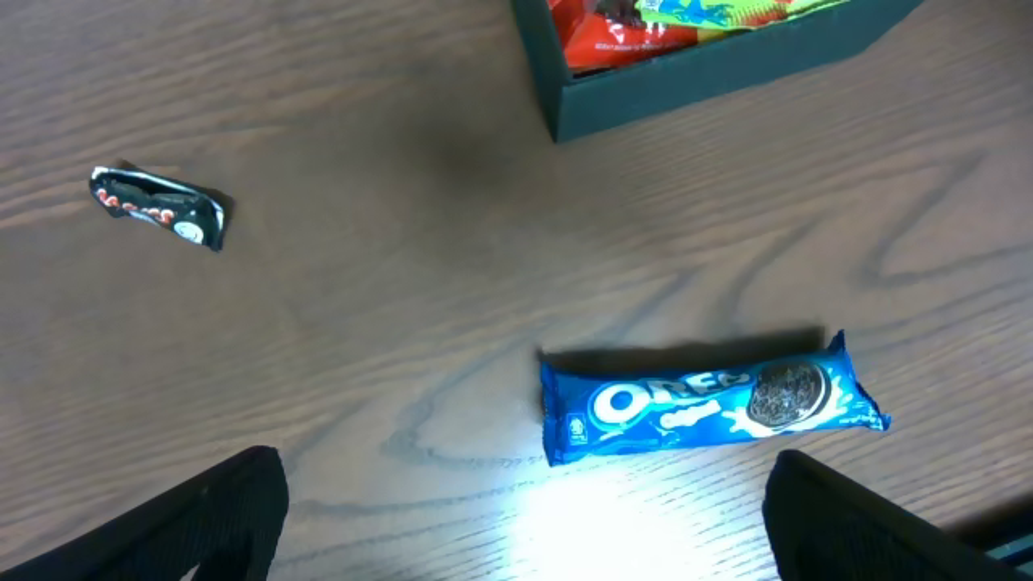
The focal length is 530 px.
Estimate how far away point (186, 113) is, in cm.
33.6
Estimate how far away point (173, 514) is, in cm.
6.8
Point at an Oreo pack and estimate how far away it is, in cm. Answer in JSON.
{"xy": [709, 401], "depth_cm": 27.3}
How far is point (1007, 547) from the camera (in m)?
0.299
